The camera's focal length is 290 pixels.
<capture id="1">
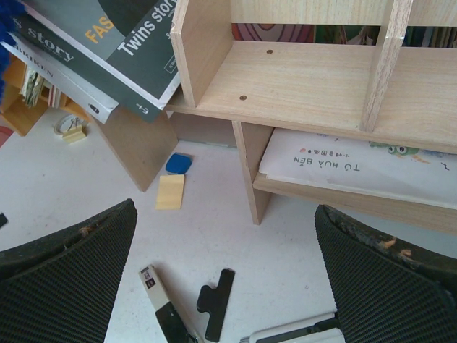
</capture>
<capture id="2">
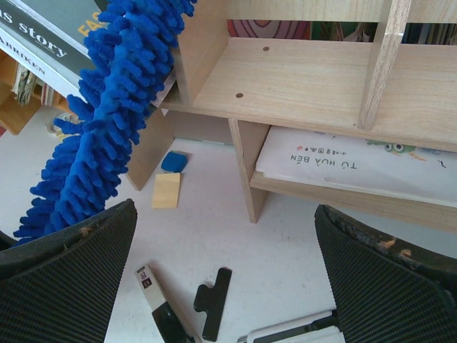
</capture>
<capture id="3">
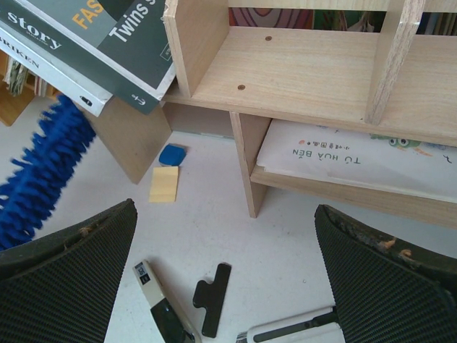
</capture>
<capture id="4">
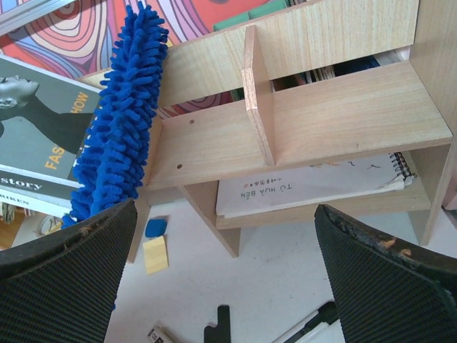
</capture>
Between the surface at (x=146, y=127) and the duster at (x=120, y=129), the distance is 0.031 m.
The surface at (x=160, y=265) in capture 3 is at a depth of 0.461 m.
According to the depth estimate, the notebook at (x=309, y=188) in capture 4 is 0.437 m from the camera.
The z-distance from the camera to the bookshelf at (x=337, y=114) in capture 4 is 0.358 m.
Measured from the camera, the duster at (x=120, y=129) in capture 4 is 0.290 m away.
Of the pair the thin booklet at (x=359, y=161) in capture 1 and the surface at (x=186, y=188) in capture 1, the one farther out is the surface at (x=186, y=188) in capture 1.
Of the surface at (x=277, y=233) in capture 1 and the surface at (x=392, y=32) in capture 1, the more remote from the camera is the surface at (x=277, y=233) in capture 1.
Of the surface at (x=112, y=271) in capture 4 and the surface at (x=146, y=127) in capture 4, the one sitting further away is the surface at (x=146, y=127) in capture 4.
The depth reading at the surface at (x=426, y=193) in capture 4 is 0.383 m.
